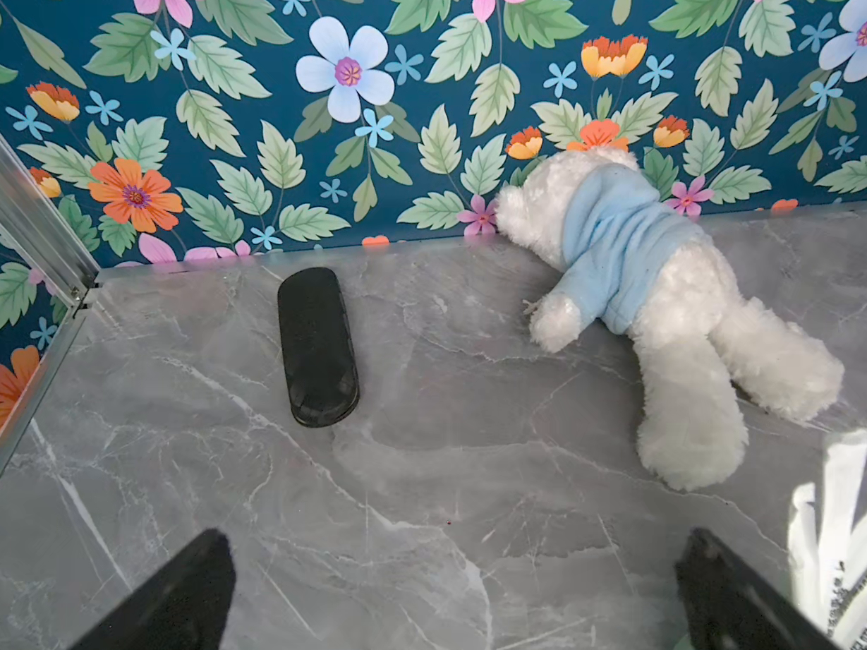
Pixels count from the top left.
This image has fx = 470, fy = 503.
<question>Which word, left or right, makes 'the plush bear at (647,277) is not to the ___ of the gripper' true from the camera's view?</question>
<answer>left</answer>
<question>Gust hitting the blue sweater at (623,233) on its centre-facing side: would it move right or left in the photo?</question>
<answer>right</answer>
